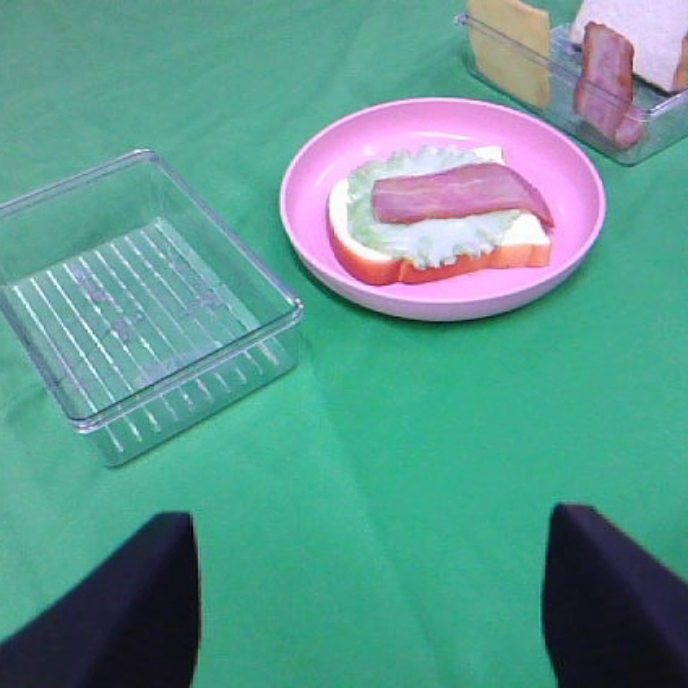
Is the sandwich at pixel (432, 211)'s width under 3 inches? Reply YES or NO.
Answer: NO
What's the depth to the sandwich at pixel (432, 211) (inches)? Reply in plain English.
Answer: 20 inches from the camera.
